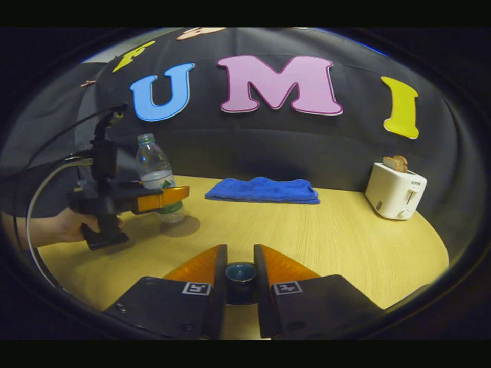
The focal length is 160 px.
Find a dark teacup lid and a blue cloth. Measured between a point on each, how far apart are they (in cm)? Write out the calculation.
Dark teacup lid: pixel (240, 273), depth ≈ 10.2 cm
Blue cloth: pixel (263, 190), depth ≈ 51.5 cm
Difference across the image ≈ 9.6 cm
Depth difference = 51.5 - 10.2 = 41.3 cm
Total distance = √(difference across the image² + depth difference²) = √(9.6² + 41.3²) = 42.4 cm
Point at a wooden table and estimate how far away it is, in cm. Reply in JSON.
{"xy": [320, 240], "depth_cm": 29.6}
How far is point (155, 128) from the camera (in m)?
0.58
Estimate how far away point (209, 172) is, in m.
0.65
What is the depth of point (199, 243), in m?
0.31
